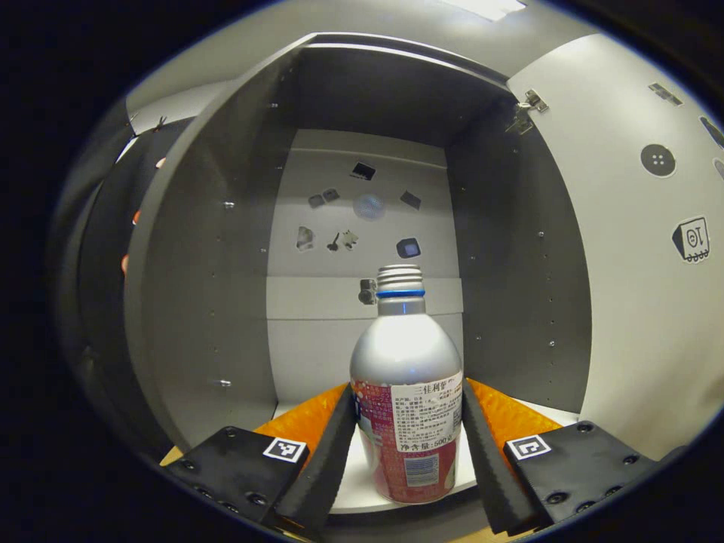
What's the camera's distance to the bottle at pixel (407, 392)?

That's 94 mm.

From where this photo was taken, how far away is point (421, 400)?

It's roughly 93 mm from the lens.

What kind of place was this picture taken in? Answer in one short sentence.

It was taken looking into an open cabinet with grey side walls and a pale back panel.

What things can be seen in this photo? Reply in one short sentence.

A metal bottle with a printed label, two gripper fingers with square markers, and an open cabinet with stickers are in view.

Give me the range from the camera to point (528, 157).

The depth is 248 mm.

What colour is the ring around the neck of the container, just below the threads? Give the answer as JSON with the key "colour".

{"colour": "blue"}

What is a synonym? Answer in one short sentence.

A synonym is a word that means the same, or nearly the same, as another word.

